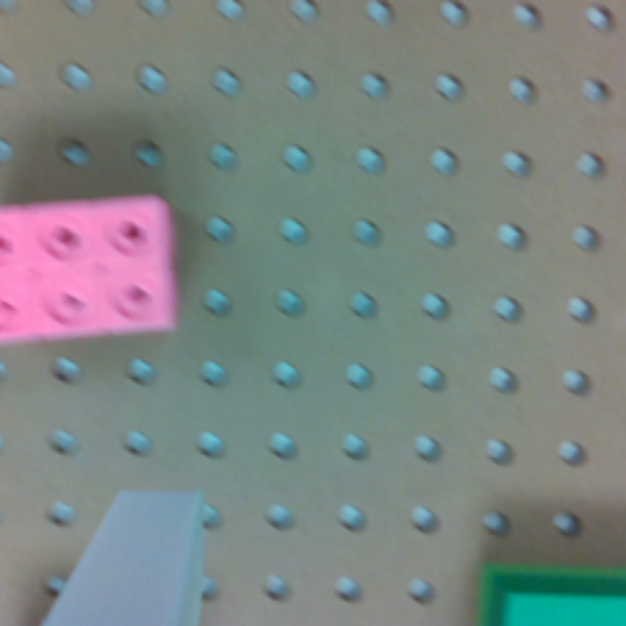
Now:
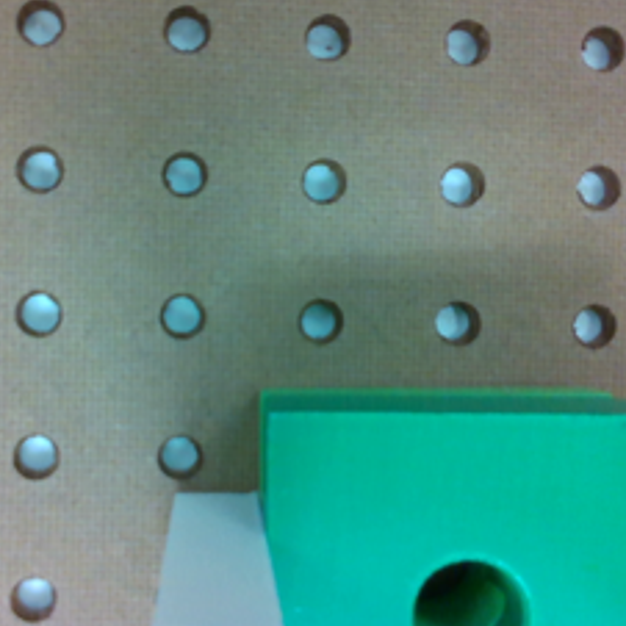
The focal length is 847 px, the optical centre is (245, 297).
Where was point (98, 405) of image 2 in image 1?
[386, 568]
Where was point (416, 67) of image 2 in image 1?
[552, 396]
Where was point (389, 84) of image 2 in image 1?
[538, 404]
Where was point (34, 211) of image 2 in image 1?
[356, 470]
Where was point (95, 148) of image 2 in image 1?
[386, 438]
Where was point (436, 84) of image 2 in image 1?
[562, 404]
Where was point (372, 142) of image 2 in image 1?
[529, 434]
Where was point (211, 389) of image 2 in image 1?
[444, 560]
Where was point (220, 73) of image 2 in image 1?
[450, 400]
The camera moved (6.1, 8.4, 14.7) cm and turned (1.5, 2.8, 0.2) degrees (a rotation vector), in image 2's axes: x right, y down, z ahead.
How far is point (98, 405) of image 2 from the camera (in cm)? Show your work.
Match in image 1: (386, 568)
Lens distortion: small
Corrected for the turn = (386, 568) rotated by (-1.5, -2.8, -0.2) degrees = (346, 590)
Shift in x = 346 - 98 = 248 px
Pixels from centre = 346 - 245 = 101 px
Depth = (focal length · move right - pixels from centre · move ahead) / shift = (847 · 6.1 - 101 · 14.7) / 248 = (5166.7 - 1484.7) / 248 = 3682 / 248 = 14.8 cm
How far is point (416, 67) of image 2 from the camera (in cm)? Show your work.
Match in image 1: (552, 396)
Lens distortion: small
Corrected for the turn = (552, 396) rotated by (-1.5, -2.8, -0.2) degrees = (507, 416)
Shift in y = 416 - 67 = 349 px
Pixels from centre = 416 - 297 = 119 px
Depth = (focal length · move down - pixels from centre · move ahead) / shift = (847 · 8.4 - 119 · 14.7) / 349 = (7114.8 - 1749.3) / 349 = 5365.5 / 349 = 15.4 cm
